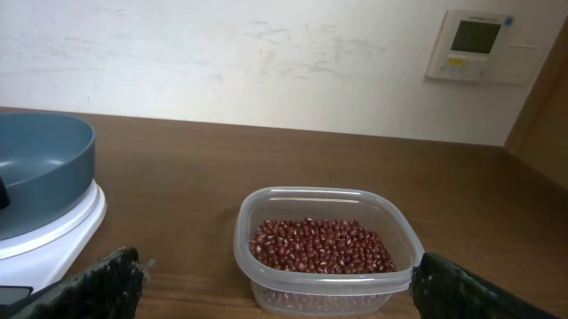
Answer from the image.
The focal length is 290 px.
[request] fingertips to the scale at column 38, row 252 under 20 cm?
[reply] No
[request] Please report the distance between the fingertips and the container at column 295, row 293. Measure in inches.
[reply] Approx. 6.1 in
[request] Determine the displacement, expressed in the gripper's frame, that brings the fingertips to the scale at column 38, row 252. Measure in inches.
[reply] Left 8.8 in, down 4.6 in and forward 5.1 in
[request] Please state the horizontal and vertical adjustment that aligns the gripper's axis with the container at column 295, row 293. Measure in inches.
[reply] Right 0.4 in and down 4.8 in
